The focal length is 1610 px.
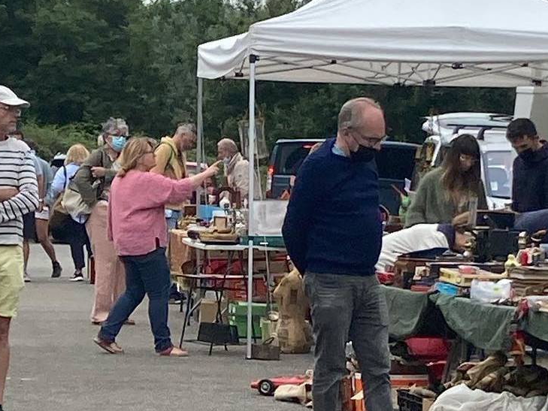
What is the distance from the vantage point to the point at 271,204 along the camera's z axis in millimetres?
13452

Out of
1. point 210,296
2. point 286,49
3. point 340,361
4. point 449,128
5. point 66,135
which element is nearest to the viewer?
point 340,361

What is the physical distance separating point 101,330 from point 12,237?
4500mm

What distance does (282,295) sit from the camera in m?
13.6

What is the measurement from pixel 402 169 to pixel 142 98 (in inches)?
1157

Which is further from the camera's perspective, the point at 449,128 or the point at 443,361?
the point at 449,128

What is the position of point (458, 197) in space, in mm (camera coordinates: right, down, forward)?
(1306, -54, 11508)

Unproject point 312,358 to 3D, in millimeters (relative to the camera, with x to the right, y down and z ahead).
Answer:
(322, 1292, 13601)

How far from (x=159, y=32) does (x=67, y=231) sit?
36.8m

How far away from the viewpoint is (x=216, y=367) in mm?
12797

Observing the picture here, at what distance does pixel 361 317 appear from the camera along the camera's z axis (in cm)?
855

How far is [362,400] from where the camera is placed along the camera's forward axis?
10296mm

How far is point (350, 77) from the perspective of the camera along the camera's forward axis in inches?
624

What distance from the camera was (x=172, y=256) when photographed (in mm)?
17398

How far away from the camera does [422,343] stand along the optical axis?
10.5 meters

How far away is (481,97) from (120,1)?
1819cm

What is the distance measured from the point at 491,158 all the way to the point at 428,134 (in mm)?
6098

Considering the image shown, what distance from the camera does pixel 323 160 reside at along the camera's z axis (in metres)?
8.37

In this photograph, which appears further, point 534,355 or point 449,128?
point 449,128

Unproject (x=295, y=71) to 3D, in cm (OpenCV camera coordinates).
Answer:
(21, -135, 1625)

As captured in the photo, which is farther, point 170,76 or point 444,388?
point 170,76

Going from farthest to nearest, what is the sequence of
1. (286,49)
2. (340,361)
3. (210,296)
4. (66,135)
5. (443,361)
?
(66,135)
(210,296)
(286,49)
(443,361)
(340,361)

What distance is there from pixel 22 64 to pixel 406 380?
44278 mm
